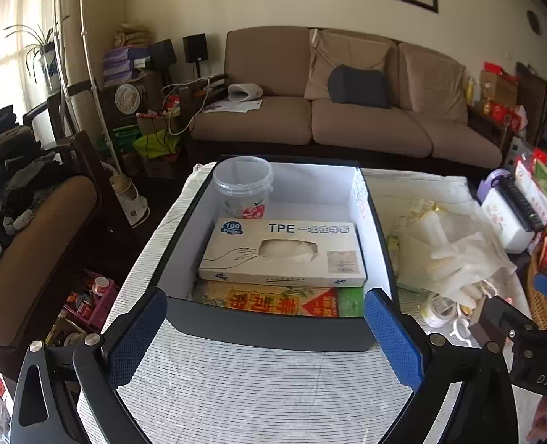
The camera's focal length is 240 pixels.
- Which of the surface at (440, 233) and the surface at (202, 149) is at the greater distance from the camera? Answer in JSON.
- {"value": "surface at (202, 149)"}
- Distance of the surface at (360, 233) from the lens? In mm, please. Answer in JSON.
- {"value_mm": 406}
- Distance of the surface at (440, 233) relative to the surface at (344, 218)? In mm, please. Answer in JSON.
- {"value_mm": 205}
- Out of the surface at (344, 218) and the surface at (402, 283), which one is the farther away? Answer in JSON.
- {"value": "surface at (344, 218)"}
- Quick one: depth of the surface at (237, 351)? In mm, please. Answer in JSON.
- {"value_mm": 289}
